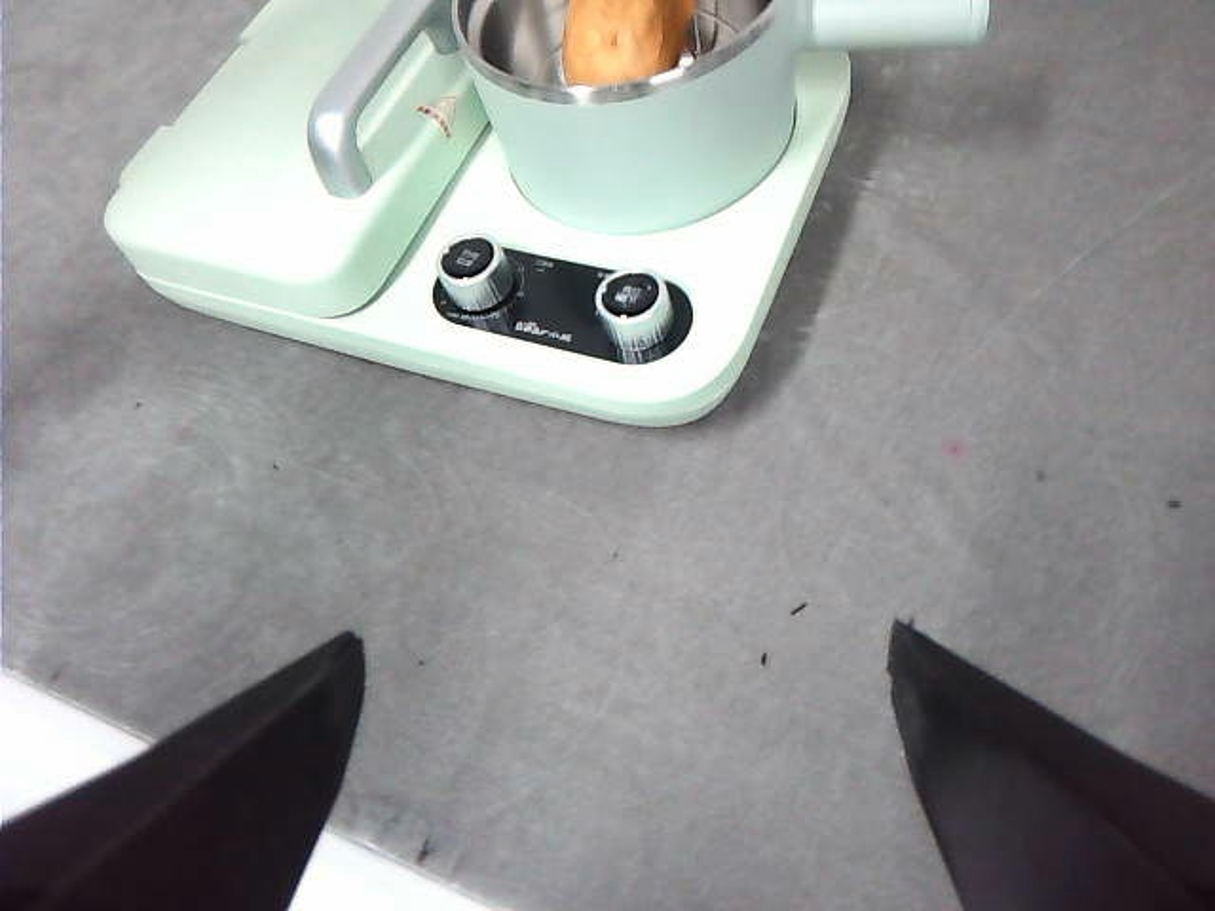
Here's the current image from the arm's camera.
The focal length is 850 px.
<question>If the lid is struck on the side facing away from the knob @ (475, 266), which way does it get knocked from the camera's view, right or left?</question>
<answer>right</answer>
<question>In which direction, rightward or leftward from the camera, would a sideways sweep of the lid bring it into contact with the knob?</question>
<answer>rightward</answer>
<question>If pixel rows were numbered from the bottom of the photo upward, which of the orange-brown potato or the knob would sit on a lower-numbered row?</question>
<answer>the knob</answer>
